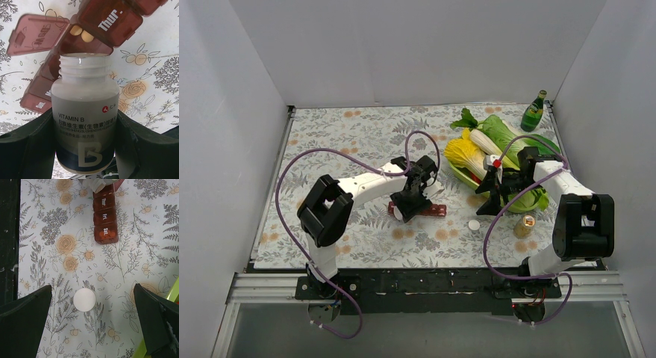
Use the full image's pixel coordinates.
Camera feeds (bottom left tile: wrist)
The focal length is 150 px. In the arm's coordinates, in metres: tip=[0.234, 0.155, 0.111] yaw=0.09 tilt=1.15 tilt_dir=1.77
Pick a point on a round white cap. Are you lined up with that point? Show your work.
Round white cap: pixel (84, 300)
Going straight down, the gripper lands at: (107, 296)
Gap right in the picture ≈ -0.036 m
Gap up in the picture ≈ -0.006 m
Picture right, in the arm's axes = (cos(yaw), sin(yaw)) = (cos(0.09), sin(0.09)) = (0.996, 0.090)
Picture up, in the arm's axes = (-sin(yaw), cos(yaw)) = (-0.090, 0.996)
Move = gap right × picture right + gap up × picture up = -0.036 × (0.996, 0.090) + (-0.006) × (-0.090, 0.996) = (-0.035, -0.009) m
Goal = tip + move = (0.234, 0.155) + (-0.035, -0.009) = (0.199, 0.146) m
Length of the move = √((-0.035)² + (-0.009)²) = 0.036 m
Lined up (within 0.02 m)? 0.036 ≥ 0.02, so no
